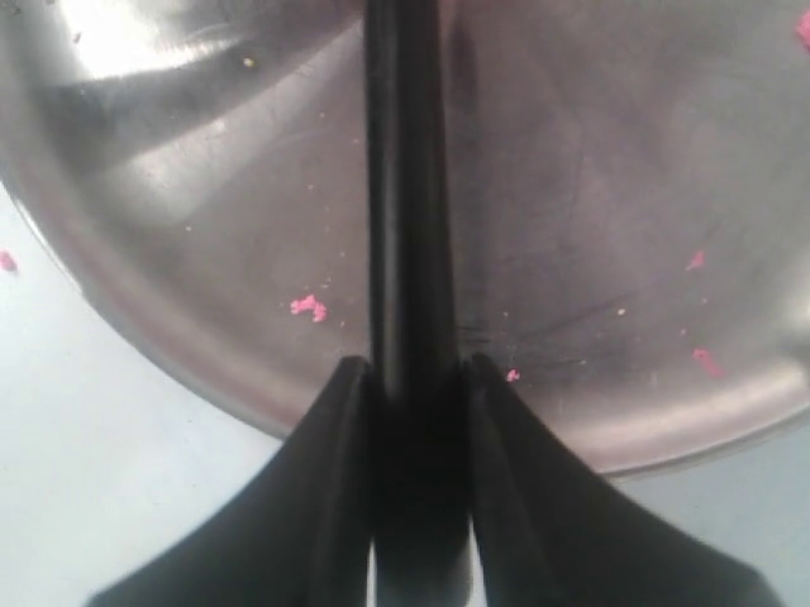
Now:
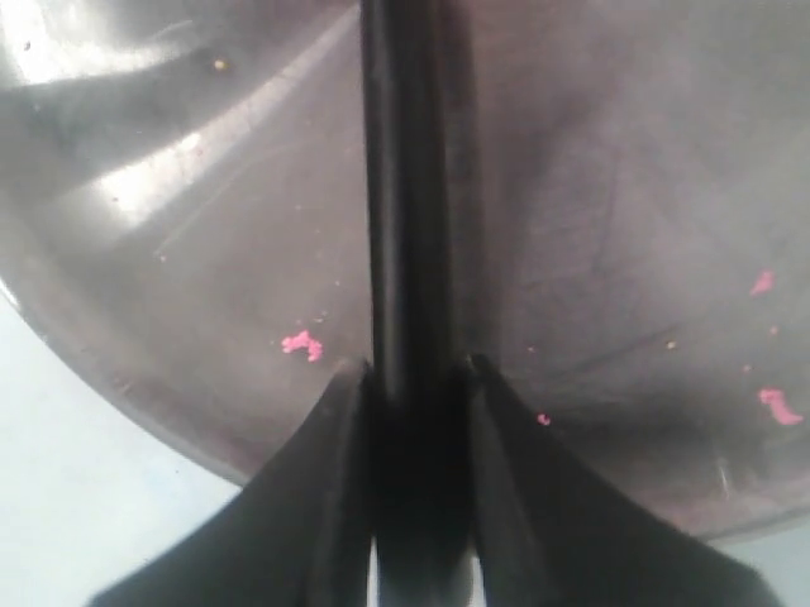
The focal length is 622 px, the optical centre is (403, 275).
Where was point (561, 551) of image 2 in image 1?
on the gripper
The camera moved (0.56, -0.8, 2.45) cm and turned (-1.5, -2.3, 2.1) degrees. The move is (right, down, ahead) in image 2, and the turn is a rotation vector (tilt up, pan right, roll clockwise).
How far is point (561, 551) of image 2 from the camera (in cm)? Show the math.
Same point in image 1: it moves with the camera, so can't triangulate
Estimated depth: about 6.3 cm
